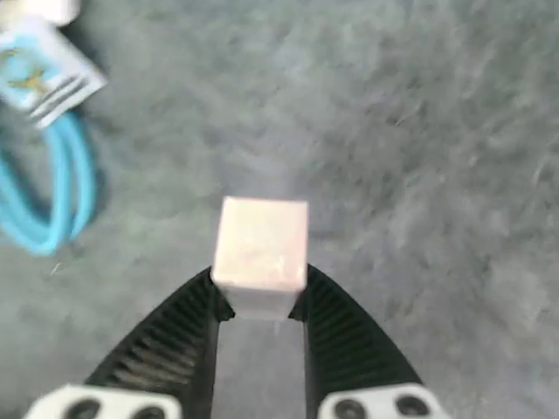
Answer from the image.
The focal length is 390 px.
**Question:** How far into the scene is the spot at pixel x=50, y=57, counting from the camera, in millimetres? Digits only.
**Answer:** 133

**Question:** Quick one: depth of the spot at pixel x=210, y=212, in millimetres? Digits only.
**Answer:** 162

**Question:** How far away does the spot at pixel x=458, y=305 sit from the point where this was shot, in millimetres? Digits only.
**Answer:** 179

